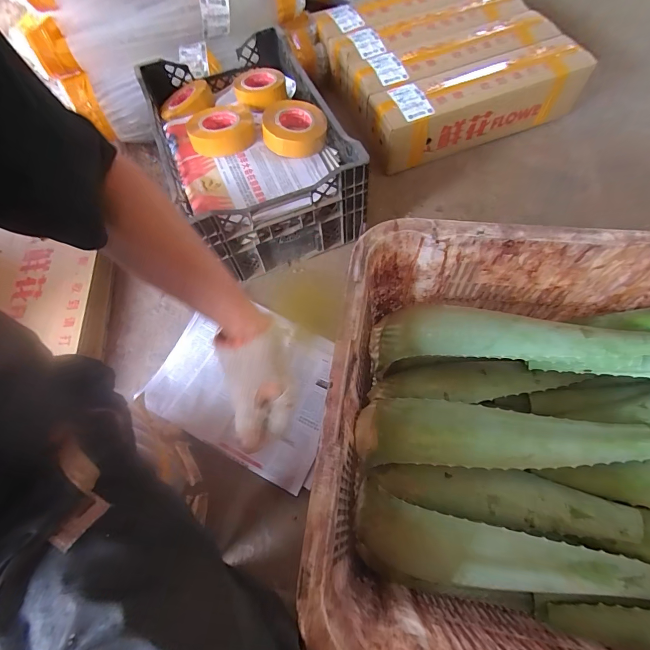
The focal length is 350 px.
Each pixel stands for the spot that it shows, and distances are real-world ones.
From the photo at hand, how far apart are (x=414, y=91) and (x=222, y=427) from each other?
0.959 m

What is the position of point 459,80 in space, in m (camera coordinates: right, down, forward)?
(0.368, -0.669, 0.962)

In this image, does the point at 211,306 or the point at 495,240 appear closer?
the point at 211,306

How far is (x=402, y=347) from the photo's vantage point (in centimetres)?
52.8

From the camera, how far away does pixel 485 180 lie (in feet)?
3.327

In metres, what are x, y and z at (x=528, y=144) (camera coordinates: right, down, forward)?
(0.612, -0.542, 1.060)

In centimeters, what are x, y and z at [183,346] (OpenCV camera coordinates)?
(-31.9, 4.8, 79.6)

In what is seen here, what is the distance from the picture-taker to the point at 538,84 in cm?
95.2

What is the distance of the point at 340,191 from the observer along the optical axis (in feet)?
2.481

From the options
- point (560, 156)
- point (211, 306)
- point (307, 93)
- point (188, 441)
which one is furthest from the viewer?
point (560, 156)

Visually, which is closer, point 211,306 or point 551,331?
point 211,306

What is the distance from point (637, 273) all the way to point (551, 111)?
919 mm

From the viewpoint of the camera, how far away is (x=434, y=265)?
0.498m

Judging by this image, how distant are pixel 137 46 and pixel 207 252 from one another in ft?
3.512

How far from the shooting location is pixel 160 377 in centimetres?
76.5

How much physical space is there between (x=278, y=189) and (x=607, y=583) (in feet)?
2.705

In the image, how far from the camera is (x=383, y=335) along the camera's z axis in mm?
557

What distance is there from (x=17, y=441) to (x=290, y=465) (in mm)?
452

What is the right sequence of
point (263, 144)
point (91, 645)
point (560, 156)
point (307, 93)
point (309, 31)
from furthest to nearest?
point (309, 31) → point (560, 156) → point (307, 93) → point (263, 144) → point (91, 645)

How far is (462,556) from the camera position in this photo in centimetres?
40.7

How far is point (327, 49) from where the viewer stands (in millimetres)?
1099

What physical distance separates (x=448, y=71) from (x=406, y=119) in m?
0.222

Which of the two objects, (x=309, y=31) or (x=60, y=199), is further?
(x=309, y=31)
